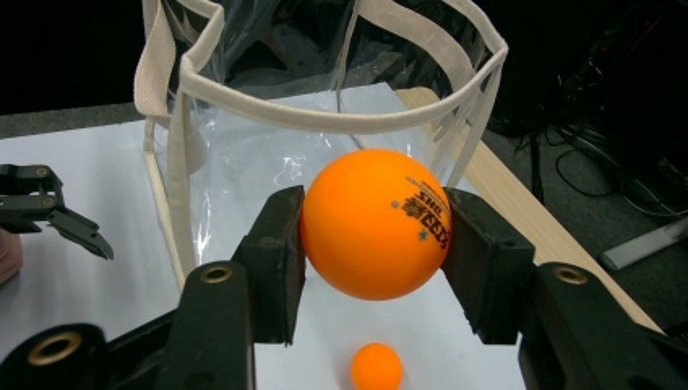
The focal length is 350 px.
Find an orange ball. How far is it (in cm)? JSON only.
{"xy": [375, 363], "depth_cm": 26.1}
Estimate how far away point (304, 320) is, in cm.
30.6
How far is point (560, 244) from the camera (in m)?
0.44
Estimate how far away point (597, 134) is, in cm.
169.5
